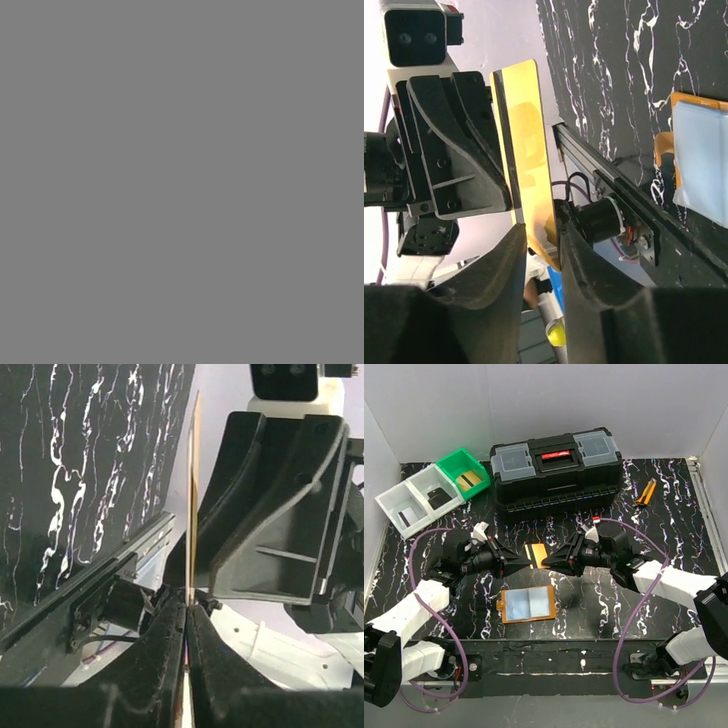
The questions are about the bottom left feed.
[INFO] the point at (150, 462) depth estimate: 609 mm
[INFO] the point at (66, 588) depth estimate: 470 mm
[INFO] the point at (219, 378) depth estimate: 715 mm
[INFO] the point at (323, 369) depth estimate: 247 mm
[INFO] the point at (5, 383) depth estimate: 277 mm
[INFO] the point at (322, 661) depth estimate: 525 mm
